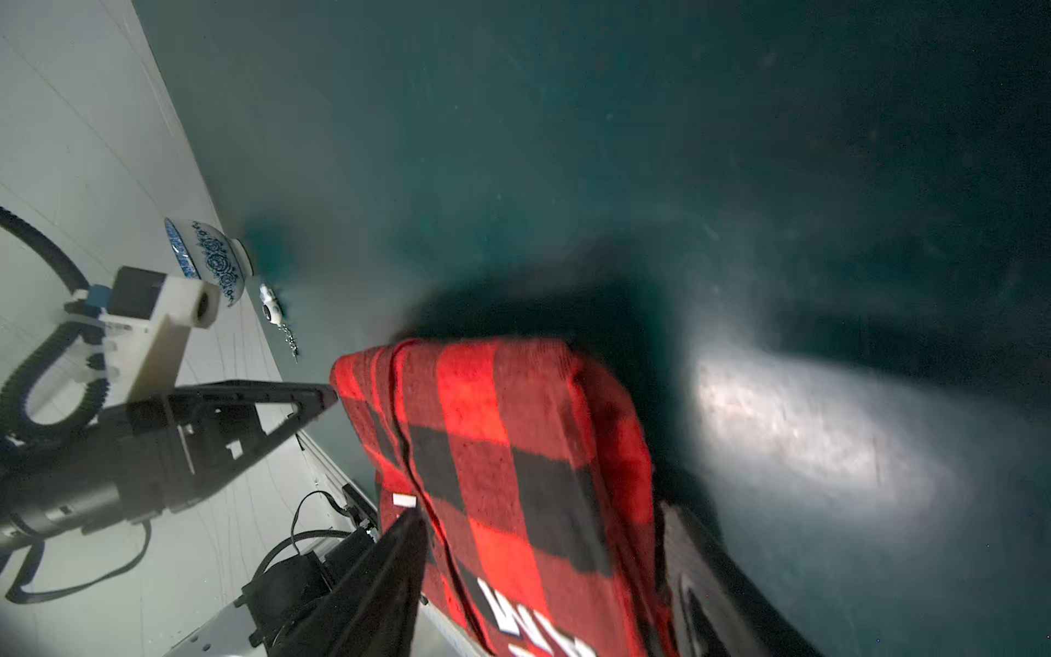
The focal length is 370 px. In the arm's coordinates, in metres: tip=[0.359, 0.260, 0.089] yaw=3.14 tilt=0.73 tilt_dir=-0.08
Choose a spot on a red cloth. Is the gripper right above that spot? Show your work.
Red cloth: at (498, 427)
Going straight down, the gripper lands at: (620, 432)
Error right in the picture ≈ -0.043 m
Error up in the picture ≈ -0.011 m
Picture right, in the arm's axes = (cos(yaw), sin(yaw)) = (cos(3.14), sin(3.14)) = (-1.000, 0.002)
Picture up, in the arm's axes = (-sin(yaw), cos(yaw)) = (-0.002, -1.000)
Move = error right × picture right + error up × picture up = -0.043 × (-1.000, 0.002) + (-0.011) × (-0.002, -1.000) = (0.043, 0.011) m
Goal = tip + move = (0.359, 0.260) + (0.043, 0.011) = (0.402, 0.271) m
Distance to move = √(0.043² + 0.011²) = 0.044 m
Lined up (within 0.02 m)? 0.044 ≥ 0.02, so no
